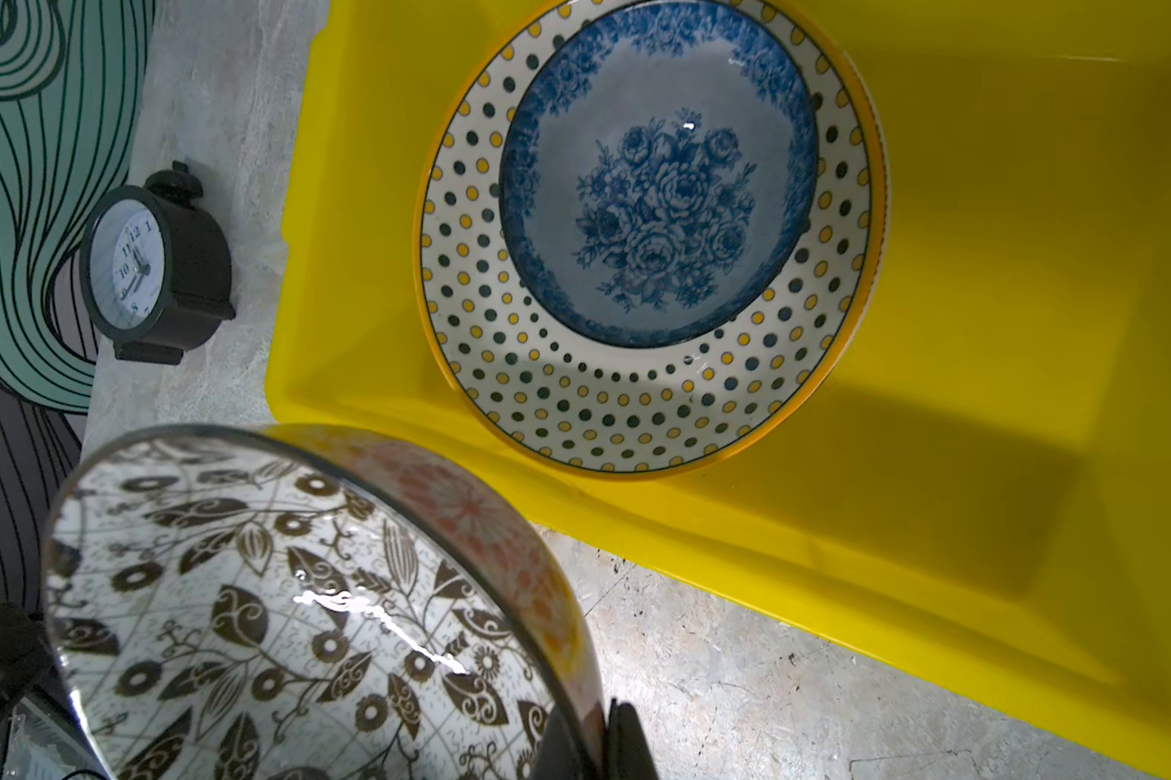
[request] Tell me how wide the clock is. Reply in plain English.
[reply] The real width of the clock is roughly 0.112 m.
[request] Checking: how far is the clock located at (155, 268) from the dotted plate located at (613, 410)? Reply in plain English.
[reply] The straight-line distance between the clock located at (155, 268) and the dotted plate located at (613, 410) is 0.351 m.
